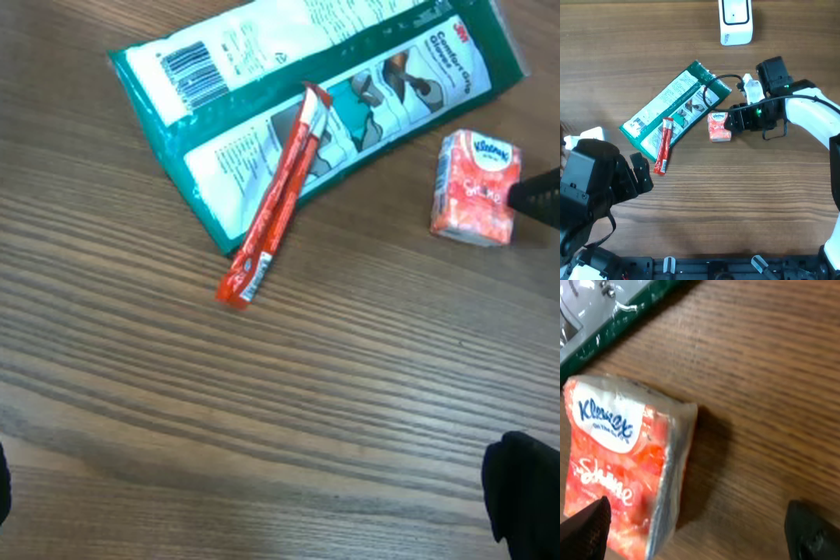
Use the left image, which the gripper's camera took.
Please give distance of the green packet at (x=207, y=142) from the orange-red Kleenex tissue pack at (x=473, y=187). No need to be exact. Taking depth into account, the green packet at (x=207, y=142) and the orange-red Kleenex tissue pack at (x=473, y=187) are 19 centimetres apart.
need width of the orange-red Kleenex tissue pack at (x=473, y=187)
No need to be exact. The estimated width of the orange-red Kleenex tissue pack at (x=473, y=187) is 5 centimetres.
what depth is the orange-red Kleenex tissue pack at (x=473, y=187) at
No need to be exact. From where the picture was taken, the orange-red Kleenex tissue pack at (x=473, y=187) is about 35 centimetres away.
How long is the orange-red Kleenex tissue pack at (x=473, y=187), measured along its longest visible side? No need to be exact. Based on the photo, the length of the orange-red Kleenex tissue pack at (x=473, y=187) is estimated at 8 centimetres.
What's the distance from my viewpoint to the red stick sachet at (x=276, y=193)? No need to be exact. Relative to the camera, the red stick sachet at (x=276, y=193) sits at a depth of 31 centimetres.
